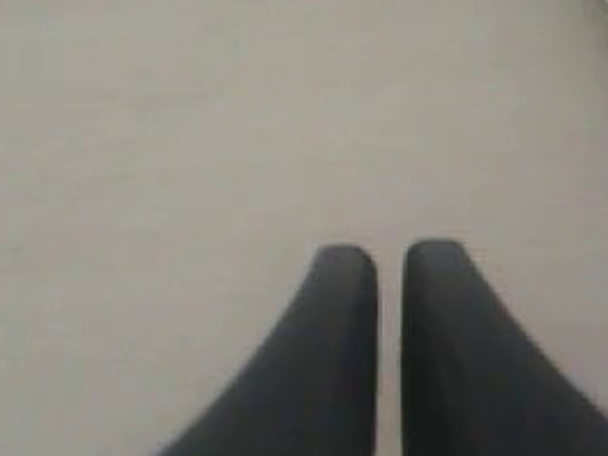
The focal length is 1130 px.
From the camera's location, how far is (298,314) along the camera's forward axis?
9.8 centimetres

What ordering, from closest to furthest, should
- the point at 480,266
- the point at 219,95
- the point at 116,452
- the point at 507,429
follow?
1. the point at 507,429
2. the point at 116,452
3. the point at 480,266
4. the point at 219,95

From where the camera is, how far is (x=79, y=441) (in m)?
0.359

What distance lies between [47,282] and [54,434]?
70 millimetres

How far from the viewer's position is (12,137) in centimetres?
49.1

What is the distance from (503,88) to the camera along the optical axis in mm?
488

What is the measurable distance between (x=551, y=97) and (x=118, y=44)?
0.209 m

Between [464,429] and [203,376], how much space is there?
297 millimetres

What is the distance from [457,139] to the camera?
18.18 inches

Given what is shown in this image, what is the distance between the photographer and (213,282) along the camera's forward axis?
40.8cm

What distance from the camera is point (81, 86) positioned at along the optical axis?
0.518 metres

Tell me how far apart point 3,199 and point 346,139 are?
13.7 cm

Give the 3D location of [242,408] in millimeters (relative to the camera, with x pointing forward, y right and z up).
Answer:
(85, -4, -13)

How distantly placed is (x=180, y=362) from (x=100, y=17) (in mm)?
248

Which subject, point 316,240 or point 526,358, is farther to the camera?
point 316,240

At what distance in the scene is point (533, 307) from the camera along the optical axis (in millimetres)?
383

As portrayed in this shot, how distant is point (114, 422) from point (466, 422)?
0.959 feet

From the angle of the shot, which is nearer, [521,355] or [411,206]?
[521,355]

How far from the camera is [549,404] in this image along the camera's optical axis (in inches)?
3.33

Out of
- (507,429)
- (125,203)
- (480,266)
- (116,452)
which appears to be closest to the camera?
(507,429)

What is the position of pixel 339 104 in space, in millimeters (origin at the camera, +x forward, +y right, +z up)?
(489, 15, 53)

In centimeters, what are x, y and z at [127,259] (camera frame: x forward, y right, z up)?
(42.2, -6.3, -1.0)

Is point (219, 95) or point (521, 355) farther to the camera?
point (219, 95)
